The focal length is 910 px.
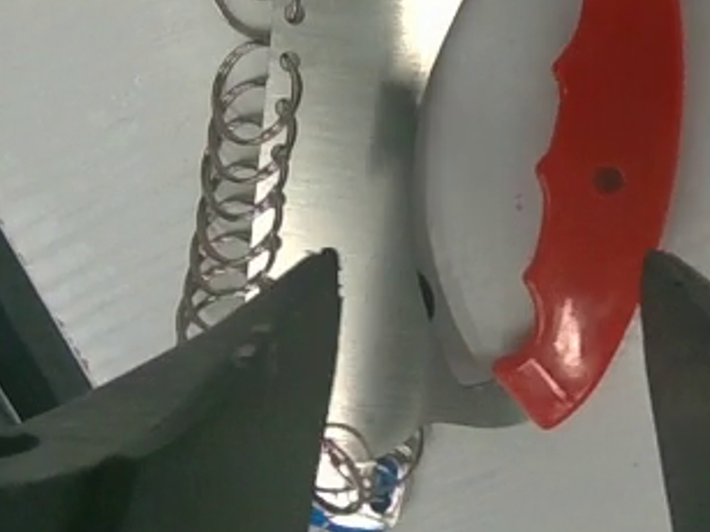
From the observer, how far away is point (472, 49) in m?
0.189

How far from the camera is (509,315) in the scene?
207 millimetres

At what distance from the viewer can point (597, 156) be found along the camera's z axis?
189 mm

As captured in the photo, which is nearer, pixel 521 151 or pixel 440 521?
pixel 521 151

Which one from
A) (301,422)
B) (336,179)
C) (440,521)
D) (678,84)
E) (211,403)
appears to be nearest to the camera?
(211,403)

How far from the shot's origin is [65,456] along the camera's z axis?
7.5cm

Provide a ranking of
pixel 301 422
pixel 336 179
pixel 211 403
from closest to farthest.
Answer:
pixel 211 403 < pixel 301 422 < pixel 336 179

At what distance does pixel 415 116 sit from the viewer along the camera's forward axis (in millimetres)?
196

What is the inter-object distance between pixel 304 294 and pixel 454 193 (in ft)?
0.267

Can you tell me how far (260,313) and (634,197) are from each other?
0.332 feet

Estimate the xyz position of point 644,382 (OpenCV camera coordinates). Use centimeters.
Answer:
(6.7, 2.7, 20.6)

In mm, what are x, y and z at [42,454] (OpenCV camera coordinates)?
(-24, 14, 76)

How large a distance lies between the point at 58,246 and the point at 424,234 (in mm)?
87

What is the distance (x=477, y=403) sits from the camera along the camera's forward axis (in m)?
0.215

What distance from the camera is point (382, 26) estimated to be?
0.191 m

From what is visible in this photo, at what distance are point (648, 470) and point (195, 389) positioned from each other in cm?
15.1

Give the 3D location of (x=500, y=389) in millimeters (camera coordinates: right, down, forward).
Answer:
(34, 29, 213)

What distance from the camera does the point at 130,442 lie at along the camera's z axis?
0.261ft

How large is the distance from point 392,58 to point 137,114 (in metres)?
0.060

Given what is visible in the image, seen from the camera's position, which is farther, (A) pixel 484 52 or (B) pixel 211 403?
(A) pixel 484 52

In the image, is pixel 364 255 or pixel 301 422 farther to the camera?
pixel 364 255

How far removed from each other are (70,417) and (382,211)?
0.123 meters

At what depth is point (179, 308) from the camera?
0.733 ft
